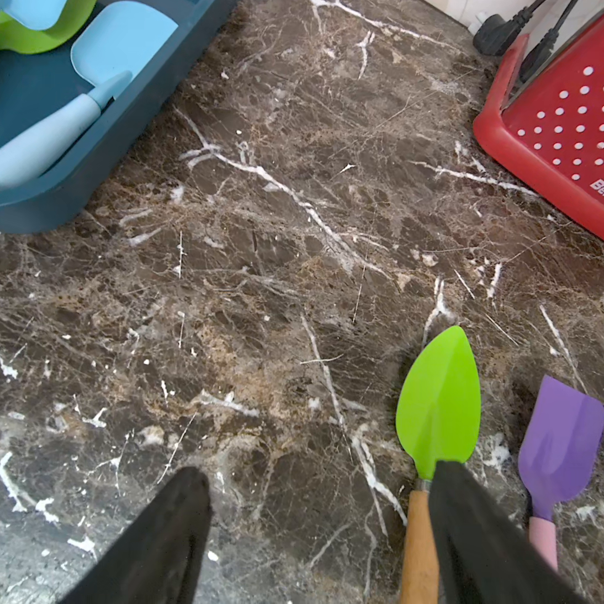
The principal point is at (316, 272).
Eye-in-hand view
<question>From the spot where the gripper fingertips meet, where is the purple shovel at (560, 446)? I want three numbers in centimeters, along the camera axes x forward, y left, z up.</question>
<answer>(20.3, -19.2, -8.1)</answer>
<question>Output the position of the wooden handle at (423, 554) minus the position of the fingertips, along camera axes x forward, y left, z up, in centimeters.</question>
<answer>(14.4, -6.6, -12.0)</answer>
